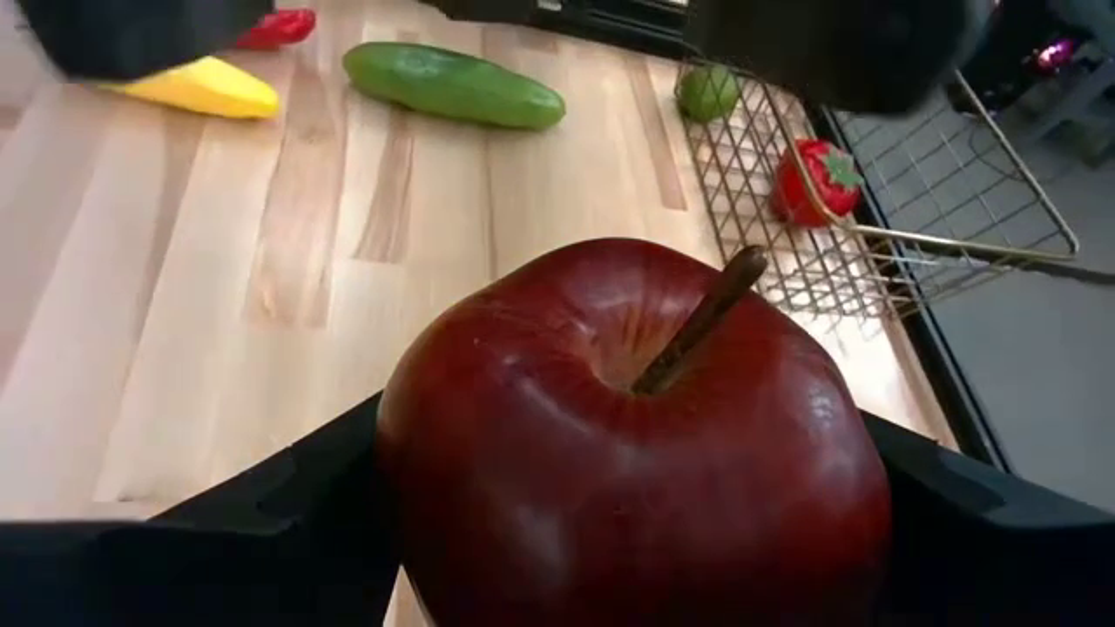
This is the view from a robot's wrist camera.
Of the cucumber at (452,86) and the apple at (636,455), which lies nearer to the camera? When the cucumber at (452,86) and the apple at (636,455) are compared by distance to the camera, the closer is the apple.
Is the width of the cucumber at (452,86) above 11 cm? nope
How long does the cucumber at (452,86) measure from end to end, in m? The maximum extent of the cucumber at (452,86) is roughly 0.166 m.
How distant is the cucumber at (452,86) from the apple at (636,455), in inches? The Euclidean distance from the apple at (636,455) to the cucumber at (452,86) measures 15.7 in.
